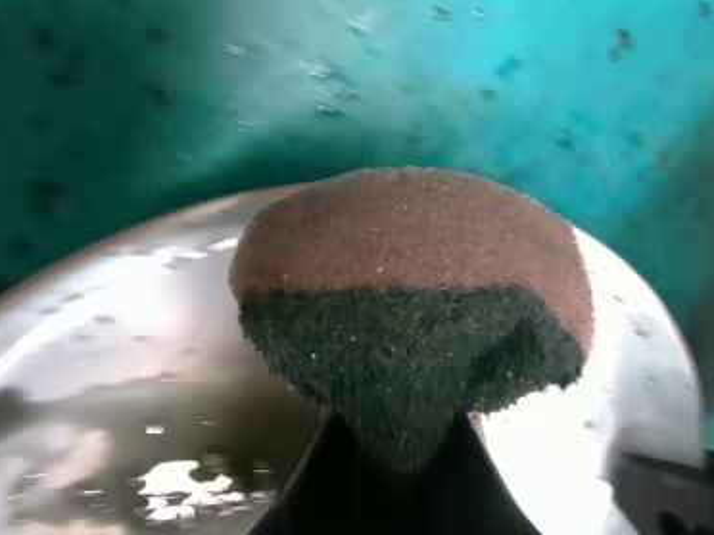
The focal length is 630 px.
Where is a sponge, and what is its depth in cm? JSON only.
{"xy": [411, 277], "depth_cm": 7.4}
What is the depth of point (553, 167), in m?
0.139
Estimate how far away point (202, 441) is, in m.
0.117
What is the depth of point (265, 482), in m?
0.121
